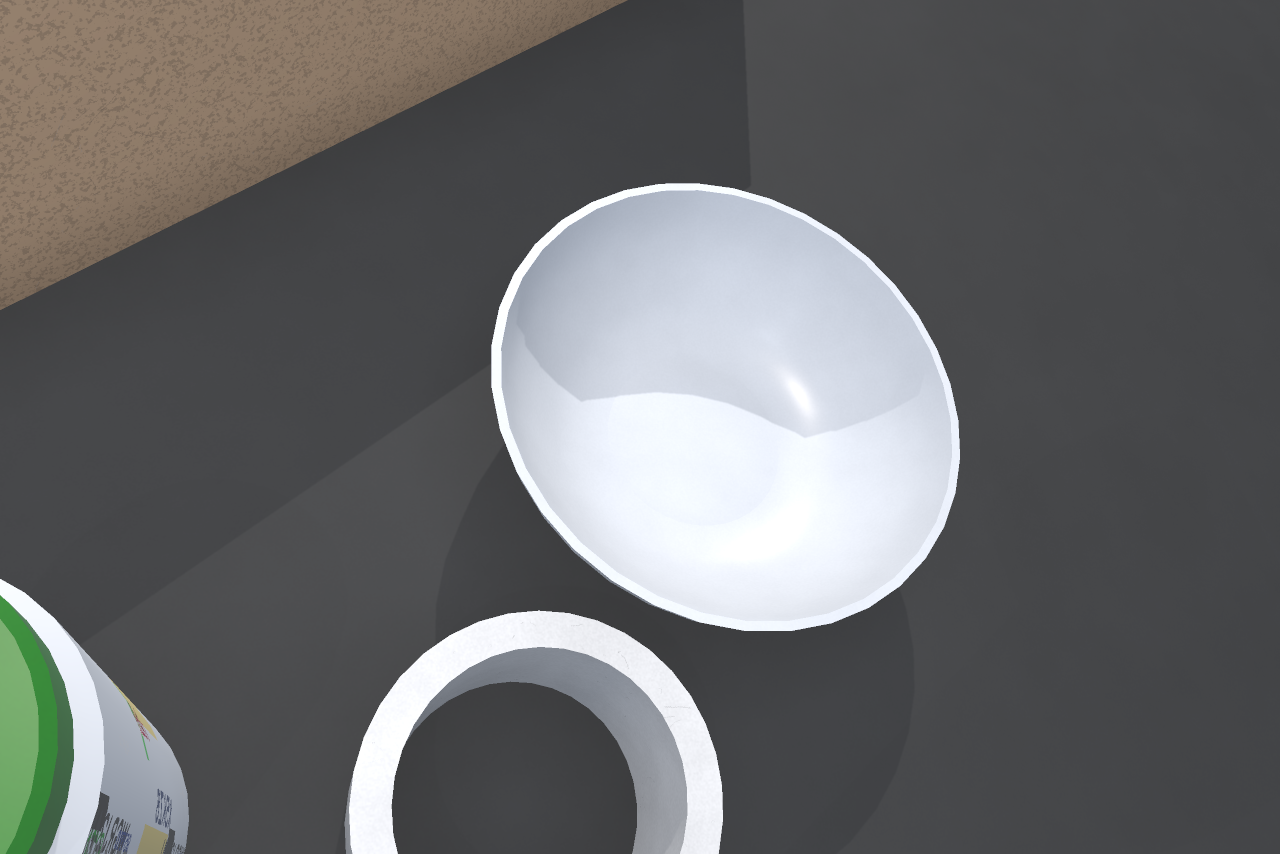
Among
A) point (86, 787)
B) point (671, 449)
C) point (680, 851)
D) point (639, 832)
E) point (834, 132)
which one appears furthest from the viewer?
point (834, 132)

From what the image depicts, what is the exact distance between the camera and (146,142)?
0.994ft

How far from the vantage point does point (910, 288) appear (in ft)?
1.401

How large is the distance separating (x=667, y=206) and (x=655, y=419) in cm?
7.6

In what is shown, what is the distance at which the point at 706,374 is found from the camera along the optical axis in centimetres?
37.4

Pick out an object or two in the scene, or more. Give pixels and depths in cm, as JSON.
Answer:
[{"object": "bowl", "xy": [725, 407], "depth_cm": 37.0}]

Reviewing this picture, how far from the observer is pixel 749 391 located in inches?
14.81

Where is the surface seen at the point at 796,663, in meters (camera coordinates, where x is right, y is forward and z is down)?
(0.053, 0.339, 0.081)

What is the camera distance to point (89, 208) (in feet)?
1.009

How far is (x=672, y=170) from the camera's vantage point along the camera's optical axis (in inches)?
16.42

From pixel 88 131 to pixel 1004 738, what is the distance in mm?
350

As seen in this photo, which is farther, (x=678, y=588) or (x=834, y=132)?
(x=834, y=132)

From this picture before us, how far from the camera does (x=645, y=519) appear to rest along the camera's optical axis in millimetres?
341

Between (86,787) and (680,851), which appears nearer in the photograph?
(86,787)

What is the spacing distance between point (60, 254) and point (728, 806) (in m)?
0.273

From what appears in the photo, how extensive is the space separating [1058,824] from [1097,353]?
205 mm

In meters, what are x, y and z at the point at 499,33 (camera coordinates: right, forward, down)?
(-0.056, 0.397, -0.157)

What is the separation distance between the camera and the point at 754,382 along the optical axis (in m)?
0.378
